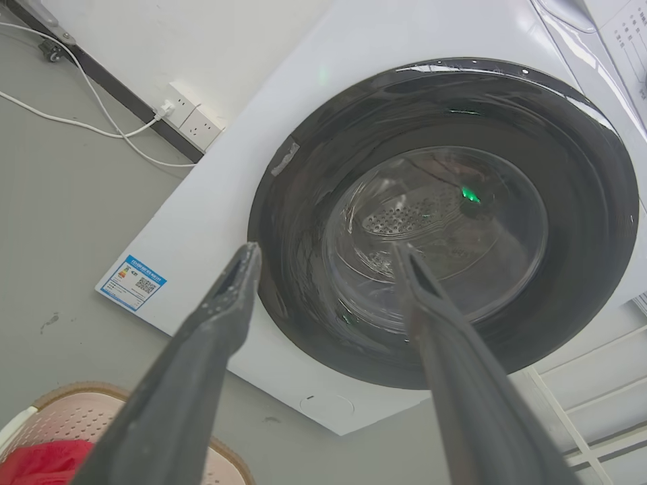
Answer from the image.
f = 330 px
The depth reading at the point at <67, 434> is 42 cm.
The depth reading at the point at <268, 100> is 38 cm.
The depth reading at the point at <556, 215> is 41 cm.
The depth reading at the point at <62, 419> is 39 cm.
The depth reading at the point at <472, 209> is 47 cm.
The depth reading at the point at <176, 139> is 107 cm.
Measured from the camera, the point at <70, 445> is 42 cm away.
